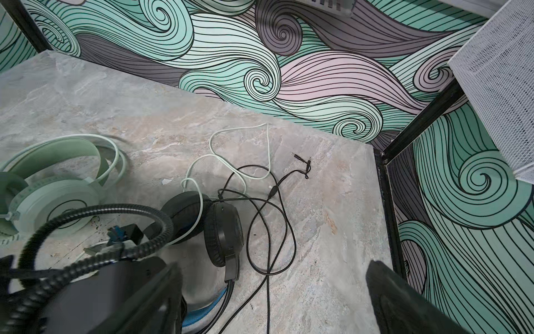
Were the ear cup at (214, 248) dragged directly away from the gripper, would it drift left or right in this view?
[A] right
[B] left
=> [B]
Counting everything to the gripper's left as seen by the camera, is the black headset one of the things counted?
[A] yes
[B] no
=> [A]
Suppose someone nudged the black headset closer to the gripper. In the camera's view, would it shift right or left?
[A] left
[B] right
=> [B]
